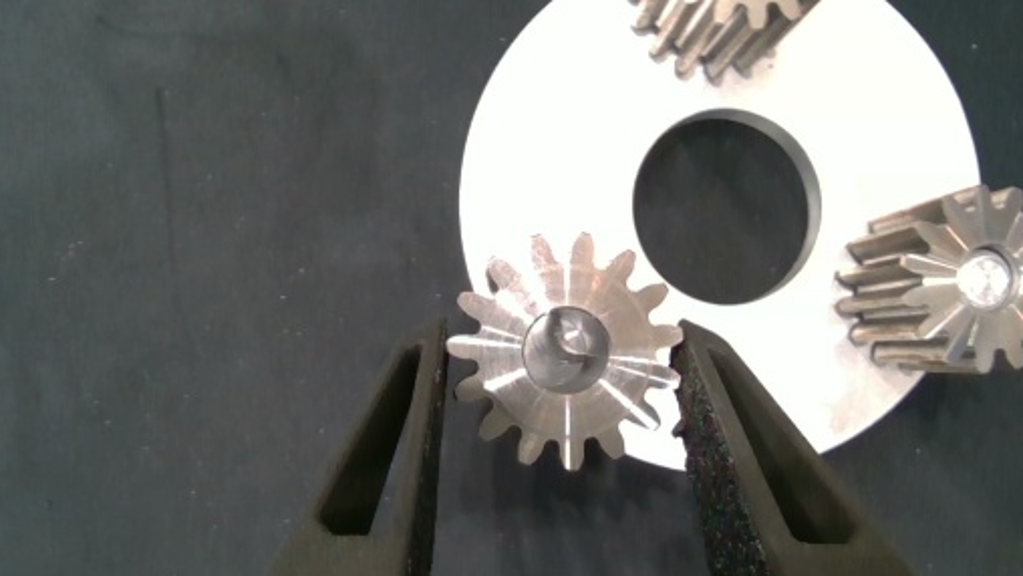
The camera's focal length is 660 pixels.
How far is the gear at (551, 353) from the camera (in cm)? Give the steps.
True span ≈ 3.6 cm
Edge pixels: (459, 383), (651, 322)
Span in pixels = √((651 - 459)² + (383 - 322)²) = 201 px
Depth = focal length · true span / span in pixels = 660 · 3.6 / 201 = 11.8 cm
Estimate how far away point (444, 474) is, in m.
0.174
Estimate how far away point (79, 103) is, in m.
0.166
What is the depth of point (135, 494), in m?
0.169
